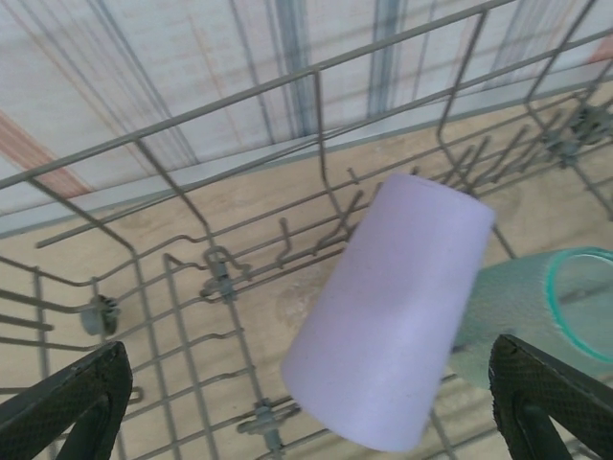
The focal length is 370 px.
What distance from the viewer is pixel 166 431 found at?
295 mm

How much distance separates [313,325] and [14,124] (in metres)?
0.31

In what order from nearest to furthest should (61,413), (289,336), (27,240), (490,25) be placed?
1. (61,413)
2. (289,336)
3. (490,25)
4. (27,240)

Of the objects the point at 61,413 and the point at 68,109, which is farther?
the point at 68,109

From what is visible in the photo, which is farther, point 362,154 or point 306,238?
point 362,154

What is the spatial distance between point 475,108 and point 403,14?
0.14 meters

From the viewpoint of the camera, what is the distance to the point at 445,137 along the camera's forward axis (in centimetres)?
37.9

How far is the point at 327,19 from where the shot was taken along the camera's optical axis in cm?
30.2

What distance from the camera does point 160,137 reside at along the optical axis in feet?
1.23

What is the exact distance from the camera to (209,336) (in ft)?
0.90

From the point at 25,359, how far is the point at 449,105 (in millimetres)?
424

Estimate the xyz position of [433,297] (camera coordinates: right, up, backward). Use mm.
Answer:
(62, -33, -177)

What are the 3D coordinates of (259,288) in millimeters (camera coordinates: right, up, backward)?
(-39, -55, -334)

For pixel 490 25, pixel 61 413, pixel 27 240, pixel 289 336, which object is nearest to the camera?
pixel 61 413

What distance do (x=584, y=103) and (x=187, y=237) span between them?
380mm

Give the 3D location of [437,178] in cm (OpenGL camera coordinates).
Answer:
(13.0, 4.7, -35.9)

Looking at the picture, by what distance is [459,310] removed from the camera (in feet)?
0.61

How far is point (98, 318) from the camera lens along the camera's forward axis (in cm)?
29.6

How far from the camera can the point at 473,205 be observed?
17.9cm

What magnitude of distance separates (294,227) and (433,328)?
197 millimetres

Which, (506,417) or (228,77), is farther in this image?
(228,77)

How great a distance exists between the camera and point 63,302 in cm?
34.8

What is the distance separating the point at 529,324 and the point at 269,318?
203 millimetres
